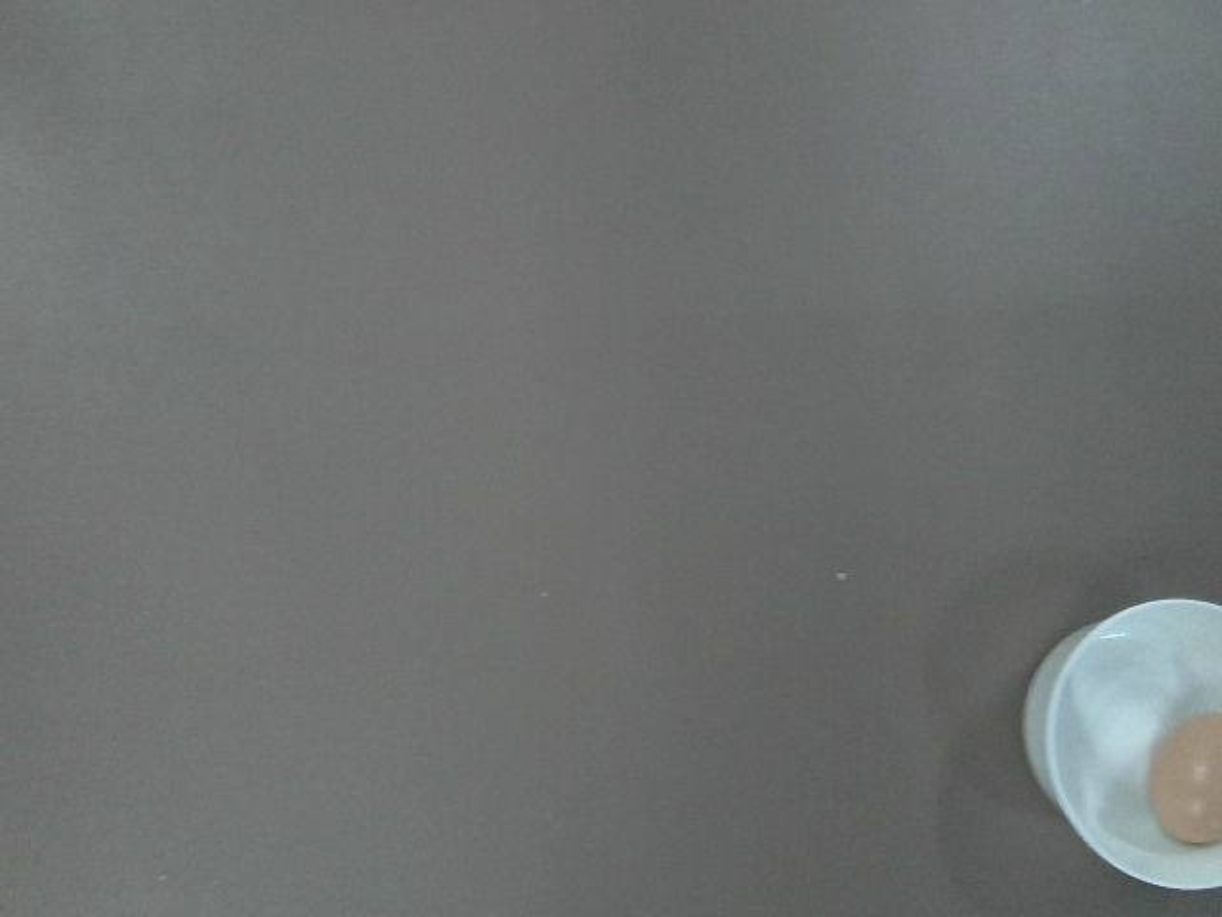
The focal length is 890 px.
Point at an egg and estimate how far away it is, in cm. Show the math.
Location: (1186, 765)
Endpoints: (1184, 723), (1184, 841)
Apparent size = 841 − 723 = 118 px
Real size ≈ 5.0 cm
Distance from the camera = focal length × real size / apparent size = 890 × 5.0 / 118 = 37.7 cm
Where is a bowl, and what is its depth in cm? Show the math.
Location: (1135, 673)
Endpoints: (1122, 612), (1122, 870)
Apparent size = 870 − 612 = 258 px
Real size ≈ 11.0 cm
Distance from the camera = focal length × real size / apparent size = 890 × 11.0 / 258 = 37.9 cm
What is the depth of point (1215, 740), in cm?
38.8
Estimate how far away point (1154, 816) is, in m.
0.39
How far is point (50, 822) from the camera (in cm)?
38.8
